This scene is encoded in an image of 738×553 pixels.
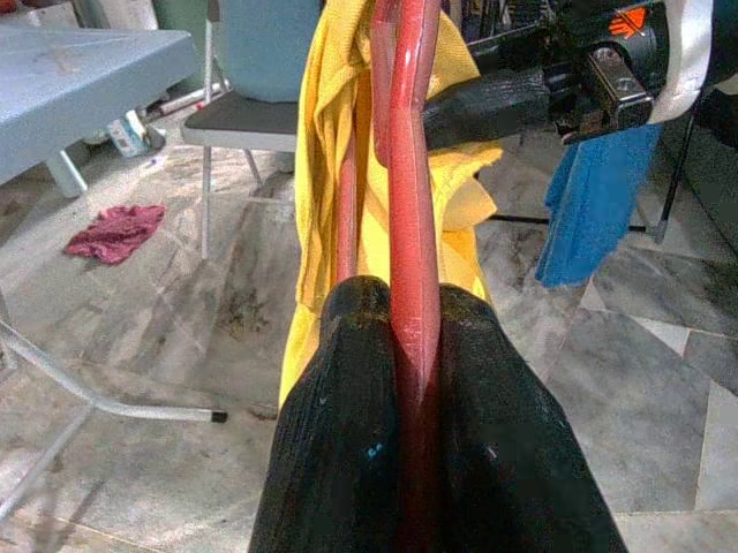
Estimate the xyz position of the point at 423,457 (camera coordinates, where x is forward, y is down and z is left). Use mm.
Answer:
(67, 26, -7)

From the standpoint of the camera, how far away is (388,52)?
127 millimetres

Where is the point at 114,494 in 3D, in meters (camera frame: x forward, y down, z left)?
(0.859, 0.407, 0.473)

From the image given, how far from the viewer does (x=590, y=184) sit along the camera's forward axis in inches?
36.23

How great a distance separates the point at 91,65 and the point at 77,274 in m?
0.997

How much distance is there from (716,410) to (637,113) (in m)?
1.071

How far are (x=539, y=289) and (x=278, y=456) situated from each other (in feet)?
4.165

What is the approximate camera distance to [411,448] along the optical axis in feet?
0.220

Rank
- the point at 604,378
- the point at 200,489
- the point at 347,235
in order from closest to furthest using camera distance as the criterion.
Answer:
1. the point at 347,235
2. the point at 200,489
3. the point at 604,378

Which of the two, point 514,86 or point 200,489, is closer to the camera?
point 514,86

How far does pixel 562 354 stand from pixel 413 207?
109.6 cm

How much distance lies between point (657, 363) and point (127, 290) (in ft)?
4.326

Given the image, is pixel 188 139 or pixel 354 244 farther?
pixel 188 139

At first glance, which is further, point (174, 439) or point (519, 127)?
point (174, 439)

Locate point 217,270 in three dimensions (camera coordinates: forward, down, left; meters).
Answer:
(1.290, -0.010, 0.425)

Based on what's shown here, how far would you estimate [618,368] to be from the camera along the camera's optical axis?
3.421ft

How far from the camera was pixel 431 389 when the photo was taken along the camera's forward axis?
0.232 ft

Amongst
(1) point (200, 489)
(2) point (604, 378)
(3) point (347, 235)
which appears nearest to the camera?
(3) point (347, 235)

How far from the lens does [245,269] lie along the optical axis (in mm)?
1290

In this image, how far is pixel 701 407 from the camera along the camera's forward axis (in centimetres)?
97.1

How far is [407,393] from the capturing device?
71 millimetres

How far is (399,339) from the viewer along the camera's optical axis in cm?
7.5

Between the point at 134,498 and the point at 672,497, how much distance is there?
97.7cm
